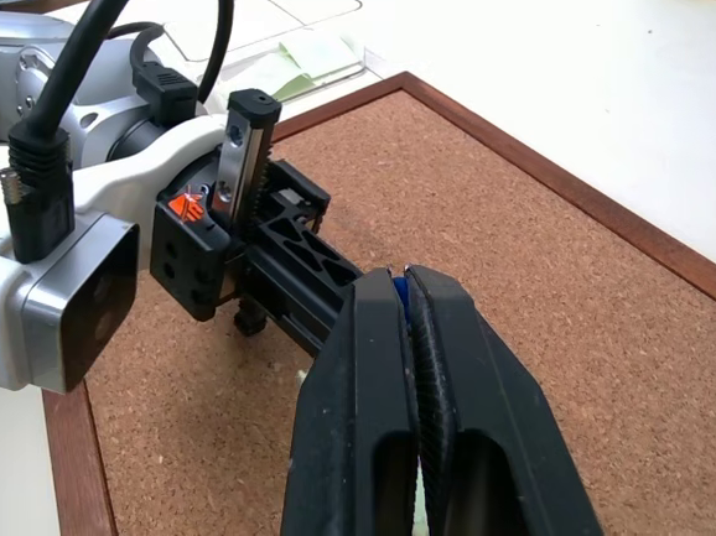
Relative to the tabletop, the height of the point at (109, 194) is 11.0cm.
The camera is 19.8cm above the tabletop.
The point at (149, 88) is 11.7cm above the tabletop.
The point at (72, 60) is 15.4cm above the tabletop.
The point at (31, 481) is 0.0cm above the tabletop.
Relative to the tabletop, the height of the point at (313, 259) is 8.0cm.
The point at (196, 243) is 9.6cm above the tabletop.
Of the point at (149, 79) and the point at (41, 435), the point at (149, 79) is higher.
